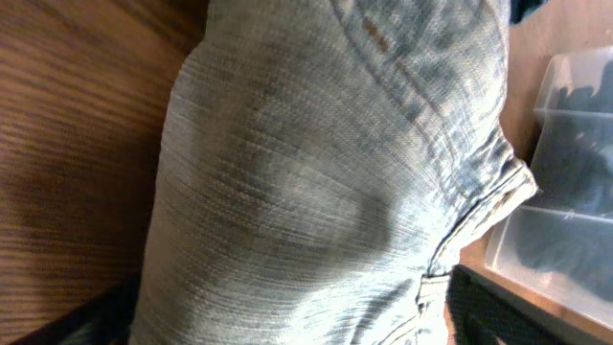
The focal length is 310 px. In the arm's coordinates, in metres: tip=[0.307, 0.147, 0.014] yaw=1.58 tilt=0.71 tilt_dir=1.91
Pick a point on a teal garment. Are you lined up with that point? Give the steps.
Teal garment: pixel (341, 171)
Going straight down, the gripper lands at: (304, 282)
Gap right in the picture ≈ -0.005 m (as if seen from straight overhead; perspective puts the point's pixel right of the landing spot)
Gap up in the picture ≈ 0.039 m
Picture right, in the arm's axes = (cos(yaw), sin(yaw)) = (cos(1.58), sin(1.58)) = (-0.009, 1.000)
Picture up, in the arm's axes = (-sin(yaw), cos(yaw)) = (-1.000, -0.009)
Move = gap right · picture right + gap up · picture up = -0.005 · (-0.009, 1.000) + 0.039 · (-1.000, -0.009) = (-0.039, -0.005) m
Target = tip + move = (0.307, 0.147) + (-0.039, -0.005) = (0.268, 0.142) m
Length of the move = √((-0.039)² + (-0.005)²) = 0.039 m
Lined up (within 0.02 m)? 0.039 ≥ 0.02, so no
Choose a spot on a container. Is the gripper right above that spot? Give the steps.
Container: pixel (550, 248)
Going straight down, the gripper lands at: (304, 282)
Gap right in the picture ≈ 0.292 m
Gap up in the picture ≈ -0.080 m (as if seen from straight overhead; perspective puts the point's pixel above the landing spot)
Picture right, in the arm's axes = (cos(yaw), sin(yaw)) = (cos(1.58), sin(1.58)) = (-0.009, 1.000)
Picture up, in the arm's axes = (-sin(yaw), cos(yaw)) = (-1.000, -0.009)
Move = gap right · picture right + gap up · picture up = 0.292 · (-0.009, 1.000) + (-0.080) · (-1.000, -0.009) = (0.077, 0.293) m
Target = tip + move = (0.307, 0.147) + (0.077, 0.293) = (0.384, 0.440) m
Length of the move = √(0.077² + 0.293²) = 0.303 m
Lined up (within 0.02 m)? 0.303 ≥ 0.02, so no
